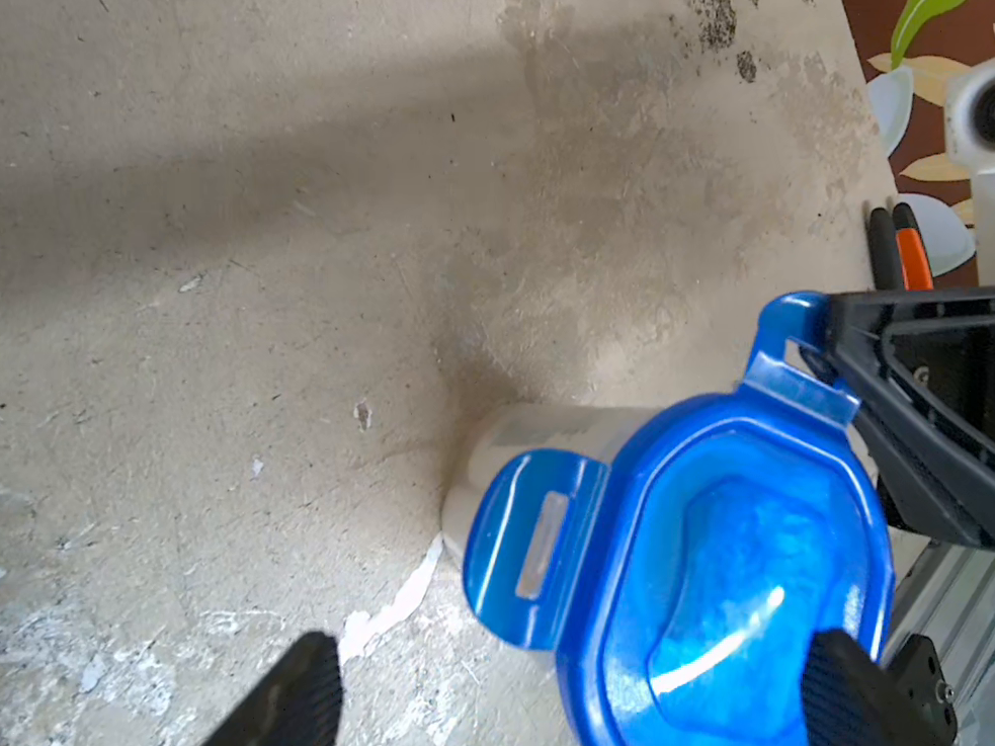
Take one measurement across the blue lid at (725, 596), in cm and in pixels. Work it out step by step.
Actual span ≈ 8.6 cm
Opposite edges: (563, 695), (878, 503)
Span in pixels = √((878 − 563)² + (695 − 503)²) = 369 px
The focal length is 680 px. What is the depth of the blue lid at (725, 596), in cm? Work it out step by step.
Distance from the camera = focal length × actual span / span in pixels = 680 × 8.6 / 369 = 15.8 cm
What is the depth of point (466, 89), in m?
0.295
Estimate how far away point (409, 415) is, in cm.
26.0
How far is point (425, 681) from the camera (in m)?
0.252
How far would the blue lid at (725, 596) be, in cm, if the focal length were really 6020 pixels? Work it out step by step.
Distance from the camera = focal length × actual span / span in pixels = 6020 × 8.6 / 369 = 140.3 cm
